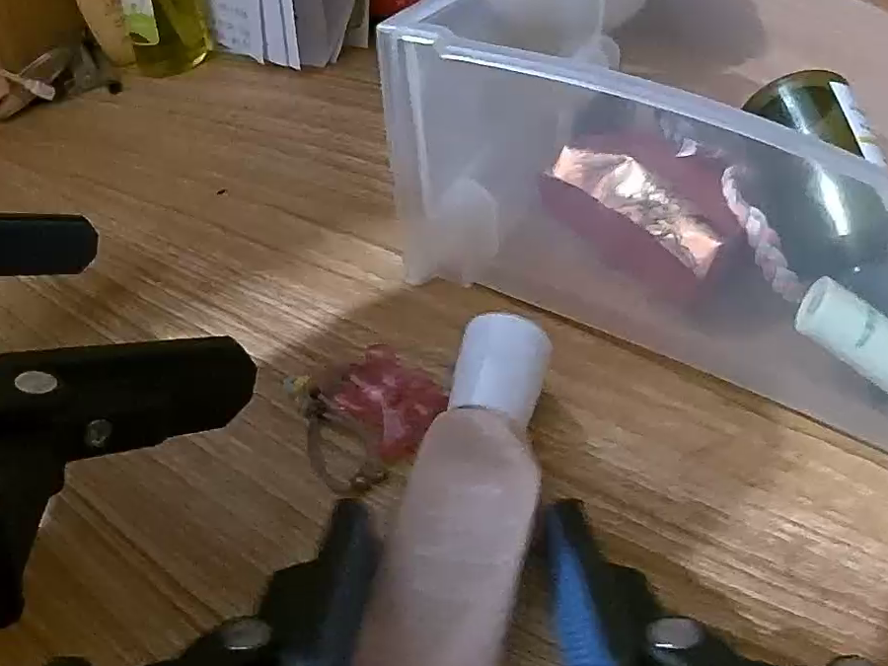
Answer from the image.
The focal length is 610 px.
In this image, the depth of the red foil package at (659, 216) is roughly 12.2 cm.
